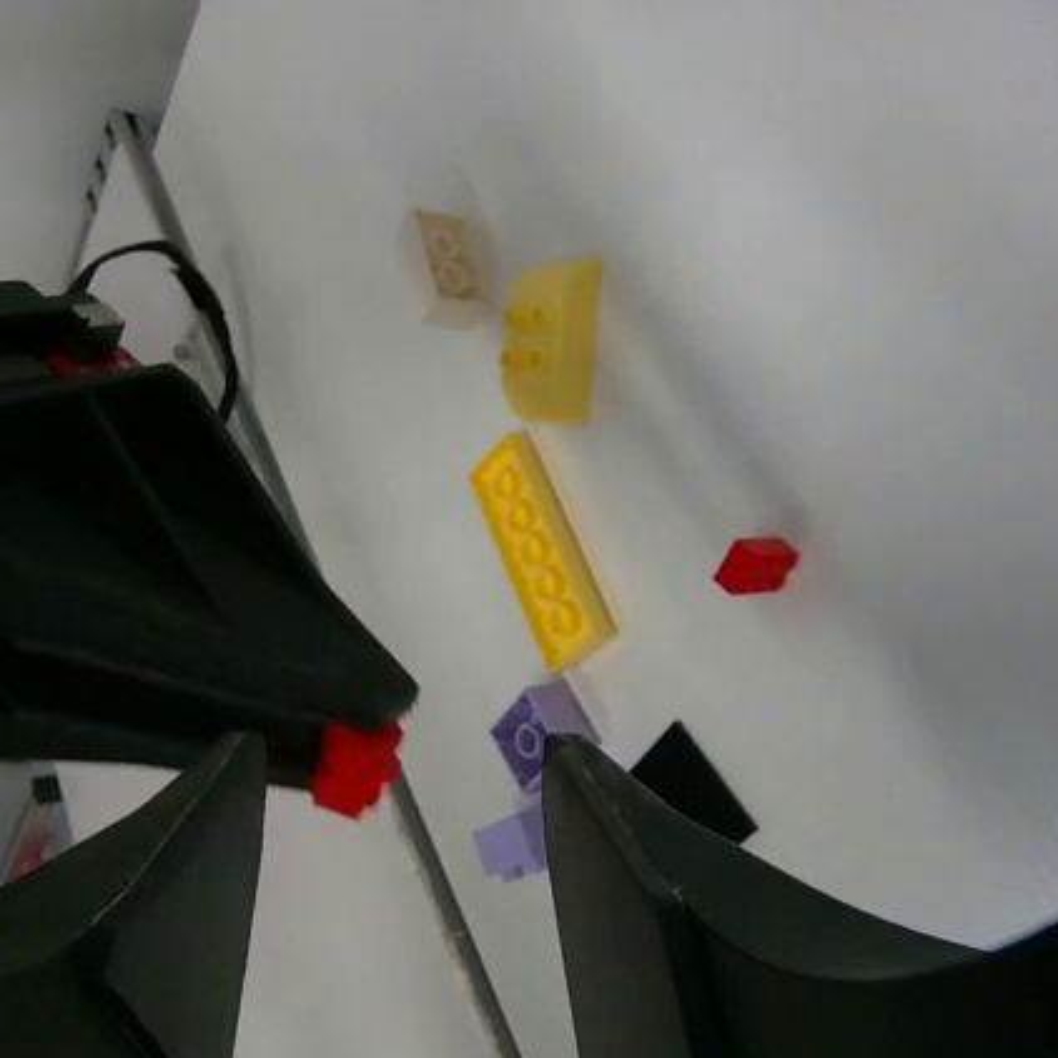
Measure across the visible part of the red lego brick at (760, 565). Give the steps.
Physical size ≈ 2.5 cm
Opposite edges: (720, 565), (796, 565)
Size in pixels = 796 - 720 = 76 px
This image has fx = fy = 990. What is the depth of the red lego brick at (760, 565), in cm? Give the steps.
Depth = focal length × physical size / size in pixels = 990 × 2.5 / 76 = 32.6 cm
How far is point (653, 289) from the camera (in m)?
0.354
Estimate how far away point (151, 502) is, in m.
0.171
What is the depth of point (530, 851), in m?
0.382
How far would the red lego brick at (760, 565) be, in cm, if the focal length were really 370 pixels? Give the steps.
Depth = focal length × physical size / size in pixels = 370 × 2.5 / 76 = 12.2 cm
